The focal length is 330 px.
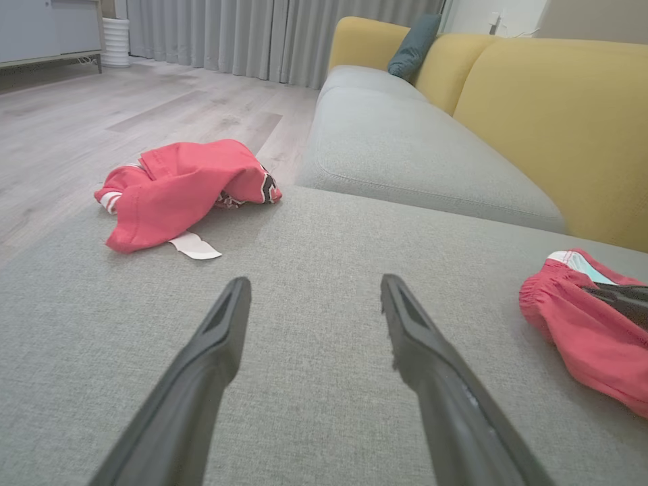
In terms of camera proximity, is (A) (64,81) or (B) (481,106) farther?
(A) (64,81)

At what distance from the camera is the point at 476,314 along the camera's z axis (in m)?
0.28

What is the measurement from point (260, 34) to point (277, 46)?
0.661ft

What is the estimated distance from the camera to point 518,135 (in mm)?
995

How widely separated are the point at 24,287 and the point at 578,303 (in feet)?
1.40

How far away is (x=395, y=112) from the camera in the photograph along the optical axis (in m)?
1.09

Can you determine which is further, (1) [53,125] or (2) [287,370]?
(1) [53,125]

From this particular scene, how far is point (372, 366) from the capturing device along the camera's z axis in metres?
0.22

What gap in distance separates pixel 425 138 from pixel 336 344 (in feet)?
2.46

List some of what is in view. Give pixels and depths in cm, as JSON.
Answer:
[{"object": "garment", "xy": [597, 337], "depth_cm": 23.3}]

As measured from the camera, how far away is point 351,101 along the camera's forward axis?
1185 millimetres

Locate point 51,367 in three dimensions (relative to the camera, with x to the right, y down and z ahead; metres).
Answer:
(-0.168, 0.077, 0.189)

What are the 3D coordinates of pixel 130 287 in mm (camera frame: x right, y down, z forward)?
(-151, 35, 249)

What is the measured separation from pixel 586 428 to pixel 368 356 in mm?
151

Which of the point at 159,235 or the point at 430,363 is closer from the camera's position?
the point at 430,363

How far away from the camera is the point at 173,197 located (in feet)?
0.94

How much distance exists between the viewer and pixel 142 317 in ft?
0.75

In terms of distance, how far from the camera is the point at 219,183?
0.977 ft
